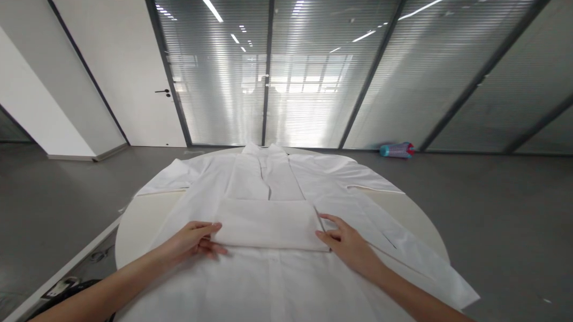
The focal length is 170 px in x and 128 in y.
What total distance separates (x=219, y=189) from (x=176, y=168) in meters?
0.215

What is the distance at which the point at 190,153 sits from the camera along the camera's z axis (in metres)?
2.139

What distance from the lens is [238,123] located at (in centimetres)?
490.4

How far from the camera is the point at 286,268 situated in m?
0.314

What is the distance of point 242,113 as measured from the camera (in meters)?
5.000

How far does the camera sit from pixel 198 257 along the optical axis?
29.8 centimetres

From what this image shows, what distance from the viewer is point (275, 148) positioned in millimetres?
752

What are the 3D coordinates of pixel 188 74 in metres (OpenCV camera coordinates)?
(-2.807, -3.317, 4.368)

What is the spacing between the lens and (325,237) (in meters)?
0.360

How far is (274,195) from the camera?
485 mm

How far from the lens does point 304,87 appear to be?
24.233 feet

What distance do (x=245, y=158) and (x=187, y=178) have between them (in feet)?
0.781

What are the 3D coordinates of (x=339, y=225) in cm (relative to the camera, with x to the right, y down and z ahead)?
(10.0, 17.0, 36.8)

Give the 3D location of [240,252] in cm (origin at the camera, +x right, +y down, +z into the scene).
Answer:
(-9.0, 23.7, 32.3)
